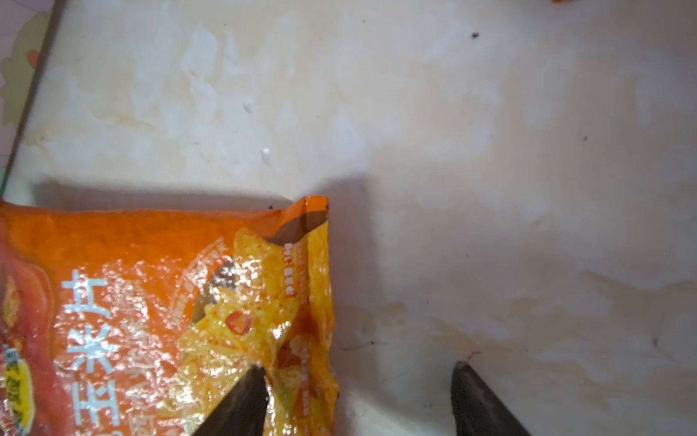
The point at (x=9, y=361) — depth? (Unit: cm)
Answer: 11.5
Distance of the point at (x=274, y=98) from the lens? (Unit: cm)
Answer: 10.5
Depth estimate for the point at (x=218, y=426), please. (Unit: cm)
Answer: 7.2
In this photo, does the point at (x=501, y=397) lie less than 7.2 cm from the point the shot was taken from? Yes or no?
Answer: no
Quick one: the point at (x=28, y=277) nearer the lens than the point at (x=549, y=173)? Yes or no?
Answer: no
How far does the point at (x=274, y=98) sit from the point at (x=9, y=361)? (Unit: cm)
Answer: 13.5
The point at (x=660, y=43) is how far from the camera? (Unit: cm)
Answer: 7.5
